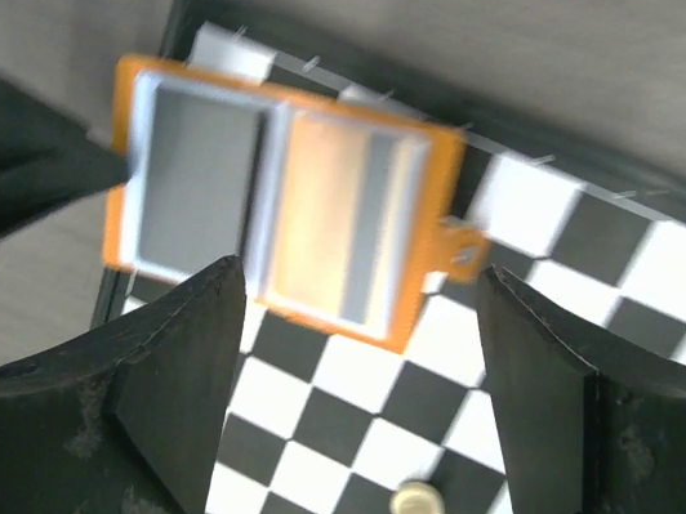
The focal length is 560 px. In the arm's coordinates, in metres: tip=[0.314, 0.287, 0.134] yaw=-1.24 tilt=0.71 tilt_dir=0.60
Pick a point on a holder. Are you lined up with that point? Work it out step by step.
Holder: pixel (279, 196)
Where the gripper would land if lowered straight down: (408, 214)
Offset right in the picture ≈ -0.058 m
Offset up in the picture ≈ 0.004 m
Picture right, in the arm's axes = (cos(yaw), sin(yaw)) = (cos(-1.24), sin(-1.24)) = (0.325, -0.946)
Picture up, in the arm's axes = (-sin(yaw), cos(yaw)) = (0.946, 0.325)
Move = offset right × picture right + offset up × picture up = -0.058 × (0.325, -0.946) + 0.004 × (0.946, 0.325) = (-0.015, 0.056) m
Goal = tip + move = (0.314, 0.287) + (-0.015, 0.056) = (0.299, 0.343) m
Length of the move = √((-0.015)² + 0.056²) = 0.058 m
Lined up (within 0.02 m)? 0.058 ≥ 0.02, so no
